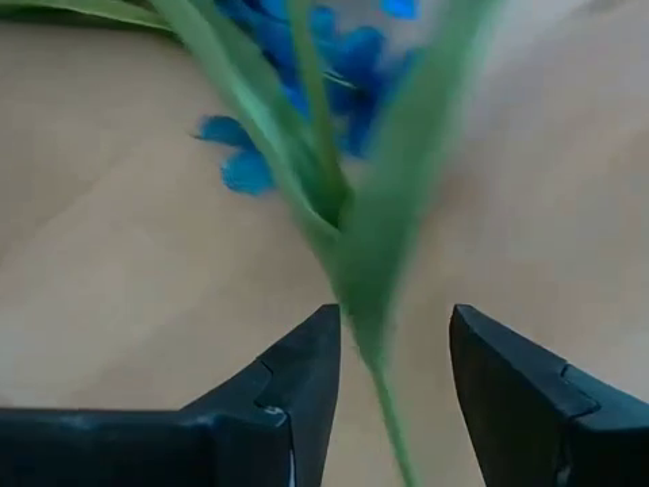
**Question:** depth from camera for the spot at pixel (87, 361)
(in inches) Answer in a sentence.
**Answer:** The distance between the lens and the spot at pixel (87, 361) is 5.9 inches.

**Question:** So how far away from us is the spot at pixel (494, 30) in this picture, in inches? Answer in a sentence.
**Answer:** Looking through the camera, the spot at pixel (494, 30) is about 5.1 inches away.

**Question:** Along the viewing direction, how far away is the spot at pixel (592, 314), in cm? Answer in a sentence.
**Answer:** The estimated depth of the spot at pixel (592, 314) from the camera is 15.9 centimetres.

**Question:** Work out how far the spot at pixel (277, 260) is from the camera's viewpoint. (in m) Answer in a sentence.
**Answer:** The range from the camera to the spot at pixel (277, 260) is 0.145 metres.

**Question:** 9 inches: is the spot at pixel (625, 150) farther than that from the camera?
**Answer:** No.

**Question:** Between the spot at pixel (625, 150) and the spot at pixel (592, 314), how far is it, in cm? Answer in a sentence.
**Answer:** The distance of the spot at pixel (592, 314) from the spot at pixel (625, 150) is about 6.0 centimetres.

